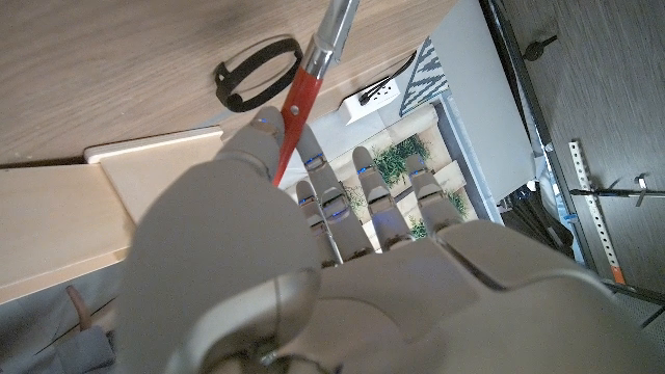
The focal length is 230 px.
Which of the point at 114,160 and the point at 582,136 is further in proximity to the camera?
the point at 582,136

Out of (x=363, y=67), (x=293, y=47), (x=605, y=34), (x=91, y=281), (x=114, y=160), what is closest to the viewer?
(x=293, y=47)

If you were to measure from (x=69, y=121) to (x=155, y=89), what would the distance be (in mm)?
69

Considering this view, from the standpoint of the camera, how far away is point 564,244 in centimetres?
169.3

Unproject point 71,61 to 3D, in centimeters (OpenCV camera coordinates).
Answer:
(-16.7, -7.9, 15.0)

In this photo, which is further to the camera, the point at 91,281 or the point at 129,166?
the point at 91,281

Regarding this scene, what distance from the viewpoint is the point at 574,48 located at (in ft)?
3.898

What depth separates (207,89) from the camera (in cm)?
25.0

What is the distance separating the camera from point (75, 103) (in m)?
0.181

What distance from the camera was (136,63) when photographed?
0.176 meters

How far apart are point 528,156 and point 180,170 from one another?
6.800 feet

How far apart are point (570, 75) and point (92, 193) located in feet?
6.376

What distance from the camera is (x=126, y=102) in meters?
0.207

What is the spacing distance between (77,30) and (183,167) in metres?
0.183

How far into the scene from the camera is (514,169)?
160.1 cm

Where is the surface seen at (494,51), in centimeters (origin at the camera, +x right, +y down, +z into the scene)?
(106.0, -85.2, 149.1)

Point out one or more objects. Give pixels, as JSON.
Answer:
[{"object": "red-handled metal fork", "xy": [313, 72]}]

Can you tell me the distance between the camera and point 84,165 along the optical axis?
245mm
